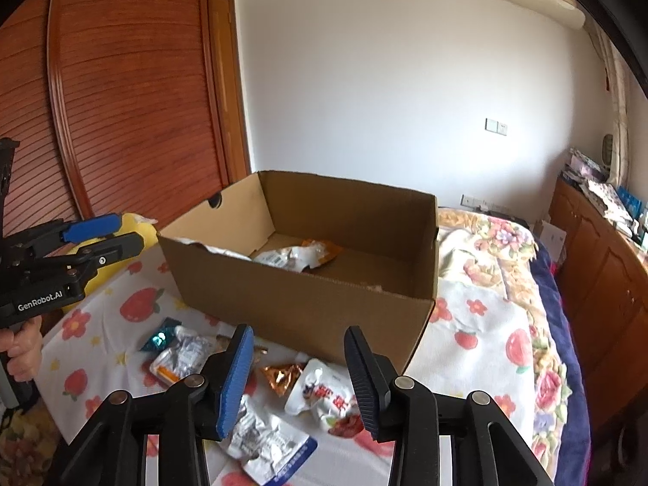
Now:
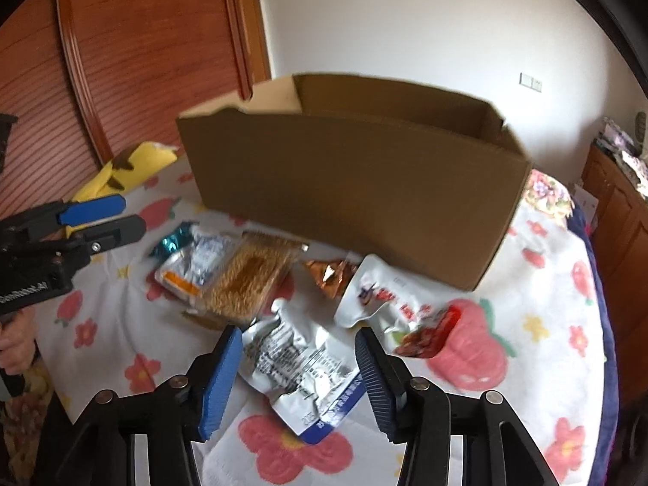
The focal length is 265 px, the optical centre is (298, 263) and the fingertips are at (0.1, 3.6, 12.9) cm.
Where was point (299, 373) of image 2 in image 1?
[259, 446]
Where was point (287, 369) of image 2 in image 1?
[252, 444]
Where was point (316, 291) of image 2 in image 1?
[270, 390]
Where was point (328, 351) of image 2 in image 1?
[280, 431]
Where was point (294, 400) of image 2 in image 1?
[257, 464]
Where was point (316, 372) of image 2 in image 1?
[271, 446]
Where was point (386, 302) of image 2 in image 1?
[322, 397]
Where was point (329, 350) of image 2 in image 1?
[281, 430]
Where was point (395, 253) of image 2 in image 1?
[334, 356]
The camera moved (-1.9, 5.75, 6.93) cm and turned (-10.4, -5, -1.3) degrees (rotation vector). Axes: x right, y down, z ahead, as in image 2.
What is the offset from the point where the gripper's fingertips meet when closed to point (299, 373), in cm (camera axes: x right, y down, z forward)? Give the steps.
Match in image 1: (259, 446)
Lens distortion: too large to triangulate
Depth ≈ 14.5 cm
Right of the camera ≈ 0.1 cm
Down from the camera ≈ 6.4 cm
Offset = (right, down, depth) − fingertips = (0.1, 6.4, 14.5) − (0.1, 3.6, 12.9) = (0.0, 2.8, 1.6) cm
Between the fingers? no
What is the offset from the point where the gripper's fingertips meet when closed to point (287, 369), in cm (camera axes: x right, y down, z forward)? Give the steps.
Match in image 1: (252, 444)
Lens distortion: too large to triangulate
Depth ≈ 14.8 cm
Right of the camera ≈ -0.6 cm
Down from the camera ≈ 6.3 cm
Offset = (right, down, depth) − fingertips = (-0.6, 6.3, 14.8) − (0.1, 3.6, 12.9) = (-0.7, 2.7, 1.9) cm
Between the fingers? no
